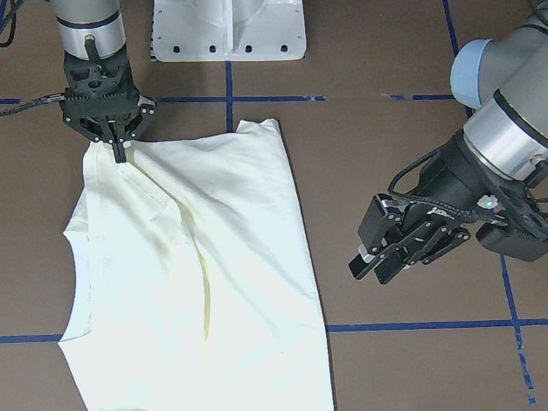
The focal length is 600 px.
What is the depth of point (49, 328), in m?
0.820
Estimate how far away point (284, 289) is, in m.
0.841
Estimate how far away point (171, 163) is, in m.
0.922
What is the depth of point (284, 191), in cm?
91.2
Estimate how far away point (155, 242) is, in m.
0.873
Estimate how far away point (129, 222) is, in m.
0.877
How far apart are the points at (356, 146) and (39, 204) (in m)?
0.497
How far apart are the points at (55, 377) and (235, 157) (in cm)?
40.8
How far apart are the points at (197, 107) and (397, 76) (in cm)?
34.5
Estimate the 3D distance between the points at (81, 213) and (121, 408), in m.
0.296
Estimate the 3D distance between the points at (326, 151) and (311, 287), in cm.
24.3
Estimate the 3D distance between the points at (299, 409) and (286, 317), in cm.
12.9
